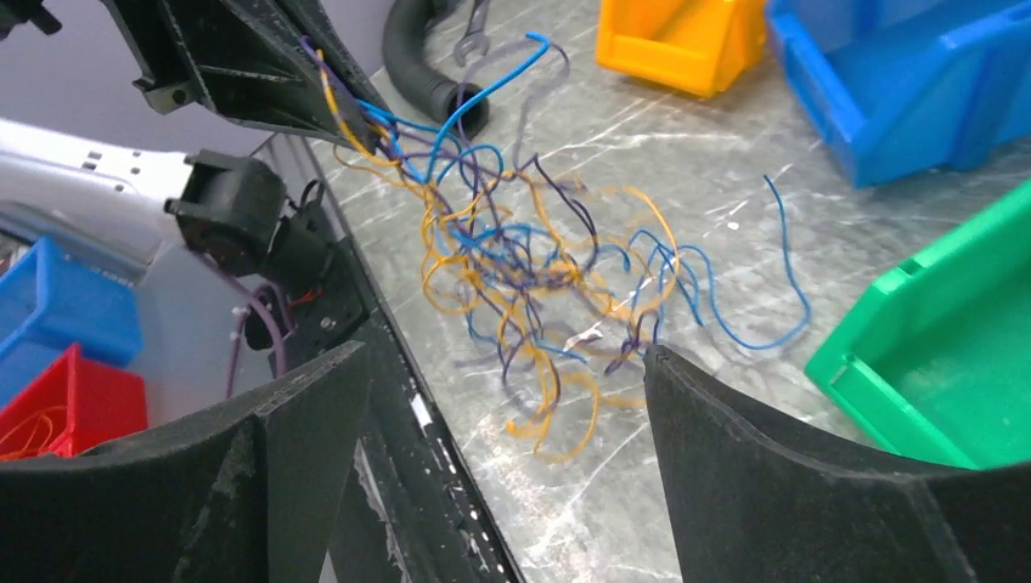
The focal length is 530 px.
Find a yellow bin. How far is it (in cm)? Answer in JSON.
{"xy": [717, 37], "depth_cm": 37.7}
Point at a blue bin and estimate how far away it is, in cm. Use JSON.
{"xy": [925, 112], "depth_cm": 27.4}
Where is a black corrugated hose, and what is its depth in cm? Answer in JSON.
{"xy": [427, 90], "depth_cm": 53.2}
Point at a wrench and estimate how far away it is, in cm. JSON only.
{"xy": [474, 41], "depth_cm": 61.8}
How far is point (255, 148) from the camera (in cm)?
72.6
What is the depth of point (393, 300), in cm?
48.7
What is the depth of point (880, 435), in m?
0.252
